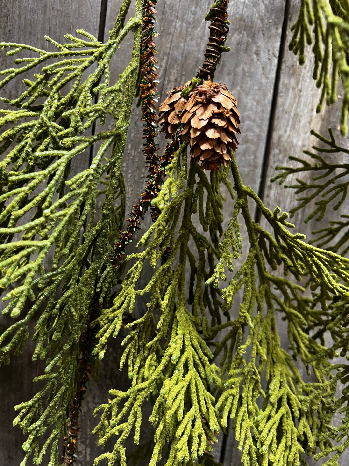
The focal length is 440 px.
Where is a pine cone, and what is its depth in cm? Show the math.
Location: (211, 124)
Endpoints: (209, 81), (214, 171)
Size in the image = sqrt((214 - 209)^2 + (171 - 81)^2) = 90 px
Real size: about 4.1 cm
Distance = focal length * real size / size in the image = 440 * 4.1 / 90 = 20.0 cm
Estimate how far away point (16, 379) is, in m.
0.295
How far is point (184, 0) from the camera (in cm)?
27.1
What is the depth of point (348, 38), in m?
0.160
